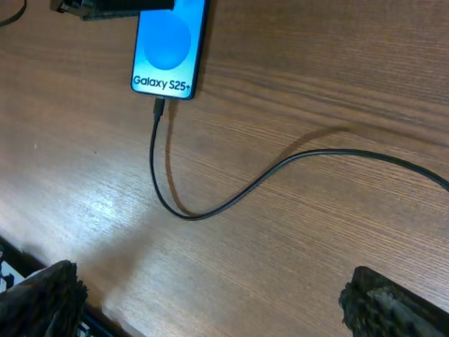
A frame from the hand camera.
hand lined up w/ the phone near (x=169, y=37) to within 40 mm? no
How far forward of the tool tip is the phone near (x=169, y=37), along the tool axis? Roughly is fine. 279 mm
